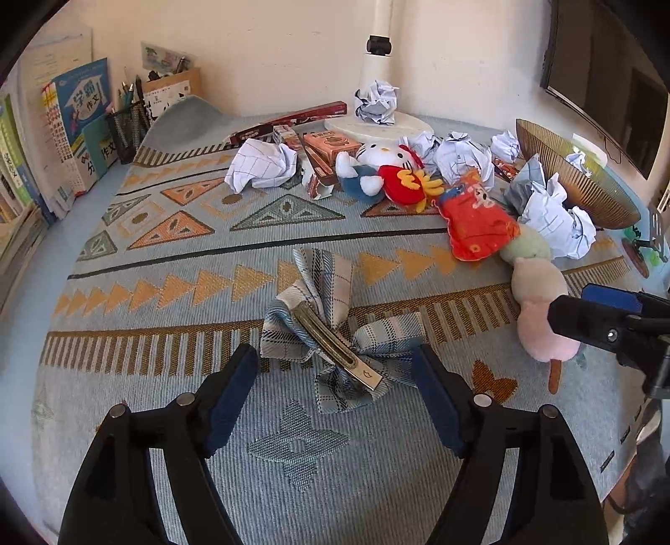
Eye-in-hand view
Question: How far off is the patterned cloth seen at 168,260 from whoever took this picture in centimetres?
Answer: The camera is separated from the patterned cloth seen at 168,260 by 16.1 centimetres.

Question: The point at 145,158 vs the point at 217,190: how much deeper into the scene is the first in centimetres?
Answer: With the point at 217,190 set to zero depth, the point at 145,158 sits at 3.6 centimetres.

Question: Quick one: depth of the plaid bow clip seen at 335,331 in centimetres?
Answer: The scene depth at the plaid bow clip seen at 335,331 is 11.2 centimetres.

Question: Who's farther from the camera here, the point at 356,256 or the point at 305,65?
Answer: Comparing the point at 305,65 and the point at 356,256, the more distant object is the point at 305,65.

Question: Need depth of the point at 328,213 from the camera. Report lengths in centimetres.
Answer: The estimated depth of the point at 328,213 from the camera is 19.5 centimetres.

